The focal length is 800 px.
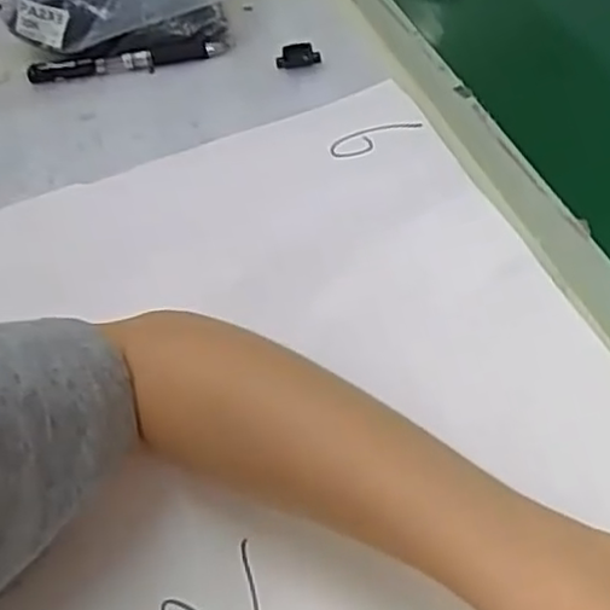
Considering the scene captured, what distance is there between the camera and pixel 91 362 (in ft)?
0.95

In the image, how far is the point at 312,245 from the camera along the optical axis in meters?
0.42

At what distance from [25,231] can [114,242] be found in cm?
5.0

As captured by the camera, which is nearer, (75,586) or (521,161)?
(75,586)

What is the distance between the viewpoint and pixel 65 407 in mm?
279

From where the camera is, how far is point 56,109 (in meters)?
0.54

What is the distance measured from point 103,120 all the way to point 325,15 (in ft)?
0.57

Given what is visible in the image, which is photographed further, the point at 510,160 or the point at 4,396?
the point at 510,160

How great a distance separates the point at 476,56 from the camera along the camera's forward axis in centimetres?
73.0

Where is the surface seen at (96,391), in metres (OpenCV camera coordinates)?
(-0.070, 0.029, 0.286)

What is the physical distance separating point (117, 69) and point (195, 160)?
0.422 feet

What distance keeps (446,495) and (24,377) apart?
14.0 centimetres

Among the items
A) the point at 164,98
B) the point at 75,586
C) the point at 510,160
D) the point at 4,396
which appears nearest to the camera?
the point at 4,396

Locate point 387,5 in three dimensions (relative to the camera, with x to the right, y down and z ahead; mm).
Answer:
(62, -227, 590)

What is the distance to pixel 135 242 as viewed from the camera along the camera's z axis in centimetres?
47.3

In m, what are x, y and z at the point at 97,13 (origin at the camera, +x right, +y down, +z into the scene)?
(-0.140, -0.199, 0.556)

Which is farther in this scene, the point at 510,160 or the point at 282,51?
the point at 282,51

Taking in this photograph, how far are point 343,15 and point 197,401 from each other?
1.224 ft

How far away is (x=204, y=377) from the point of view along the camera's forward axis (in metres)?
0.29

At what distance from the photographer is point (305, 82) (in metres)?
0.52

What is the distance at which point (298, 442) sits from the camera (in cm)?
26.6

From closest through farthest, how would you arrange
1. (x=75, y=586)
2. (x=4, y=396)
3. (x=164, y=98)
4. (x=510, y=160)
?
(x=4, y=396) < (x=75, y=586) < (x=510, y=160) < (x=164, y=98)

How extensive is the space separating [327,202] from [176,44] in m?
0.20
